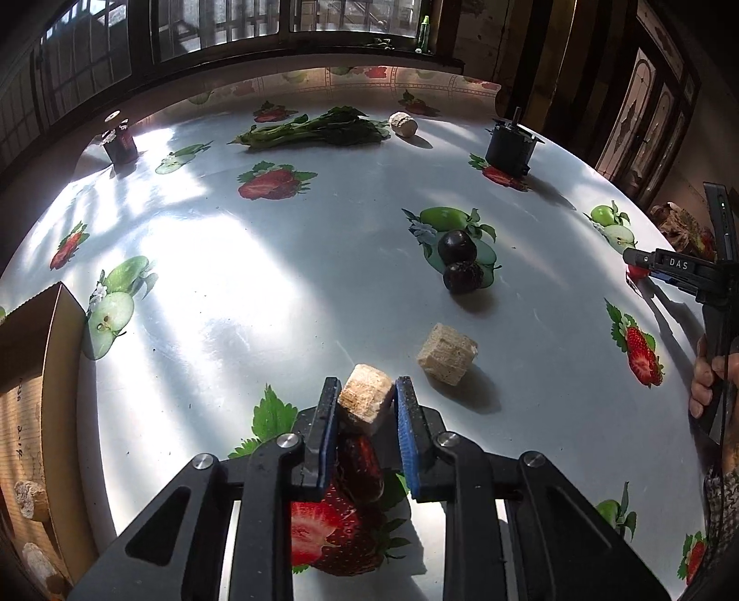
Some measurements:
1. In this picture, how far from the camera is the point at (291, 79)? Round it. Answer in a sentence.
Relative to the camera, the point at (291, 79) sits at a depth of 37 centimetres.
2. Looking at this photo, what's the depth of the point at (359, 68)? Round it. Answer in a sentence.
In this image, the depth of the point at (359, 68) is roughly 37 centimetres.
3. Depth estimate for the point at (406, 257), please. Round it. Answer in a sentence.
In this image, the depth of the point at (406, 257) is roughly 19 centimetres.
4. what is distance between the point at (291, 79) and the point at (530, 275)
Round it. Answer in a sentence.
The point at (291, 79) and the point at (530, 275) sit about 50 centimetres from each other.
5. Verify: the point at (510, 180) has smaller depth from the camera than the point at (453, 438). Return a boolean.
False
